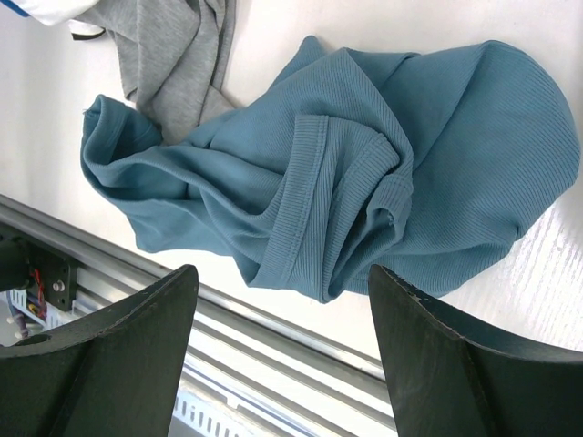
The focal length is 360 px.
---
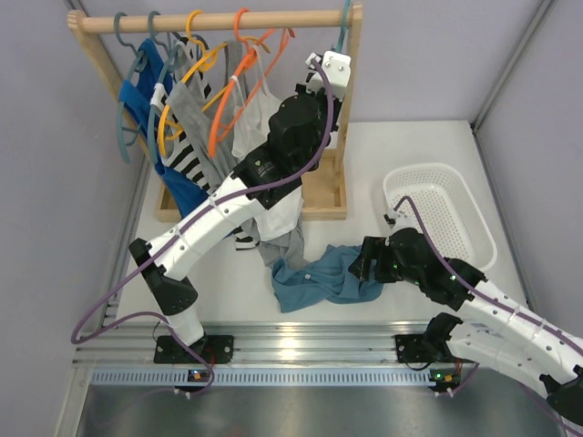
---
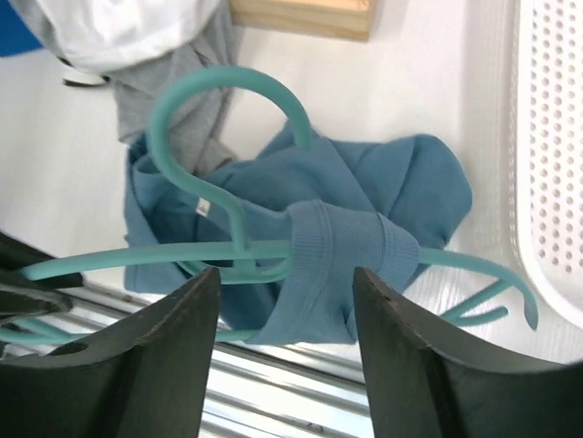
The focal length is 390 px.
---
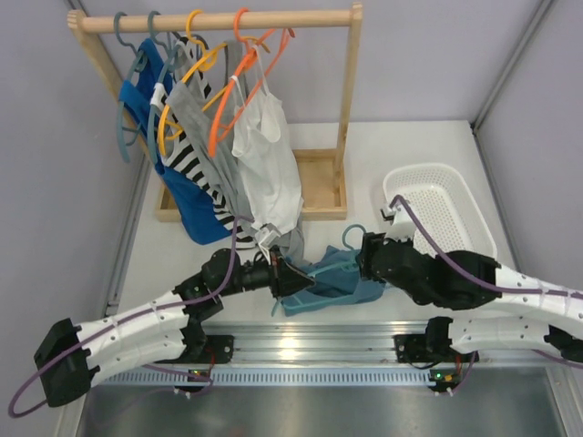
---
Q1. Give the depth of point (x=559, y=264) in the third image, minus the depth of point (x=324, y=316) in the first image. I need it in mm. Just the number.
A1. 49

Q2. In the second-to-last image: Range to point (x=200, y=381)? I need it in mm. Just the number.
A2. 119

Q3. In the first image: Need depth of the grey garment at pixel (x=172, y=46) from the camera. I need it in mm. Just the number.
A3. 264

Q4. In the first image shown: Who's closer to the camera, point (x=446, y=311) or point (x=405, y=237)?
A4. point (x=446, y=311)

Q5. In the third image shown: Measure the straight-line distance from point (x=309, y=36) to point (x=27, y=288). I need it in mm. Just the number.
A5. 337

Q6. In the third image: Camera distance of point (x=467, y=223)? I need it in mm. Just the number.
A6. 351

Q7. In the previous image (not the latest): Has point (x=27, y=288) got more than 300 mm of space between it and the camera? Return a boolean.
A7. False

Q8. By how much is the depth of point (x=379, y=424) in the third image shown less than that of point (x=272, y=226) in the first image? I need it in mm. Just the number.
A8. 110

